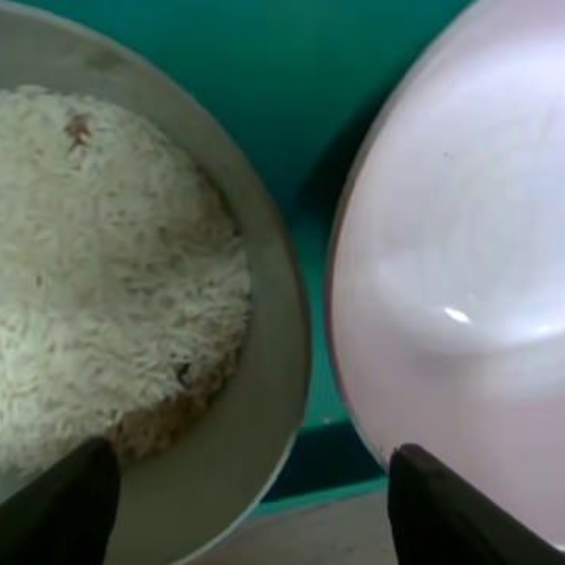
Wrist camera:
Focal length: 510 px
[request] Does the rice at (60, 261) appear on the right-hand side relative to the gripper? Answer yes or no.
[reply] no
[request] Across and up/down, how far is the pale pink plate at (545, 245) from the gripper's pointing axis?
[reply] 7.6 cm right and 2.3 cm up
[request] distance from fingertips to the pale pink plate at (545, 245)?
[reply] about 9.5 cm
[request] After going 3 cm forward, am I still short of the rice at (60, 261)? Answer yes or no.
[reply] yes
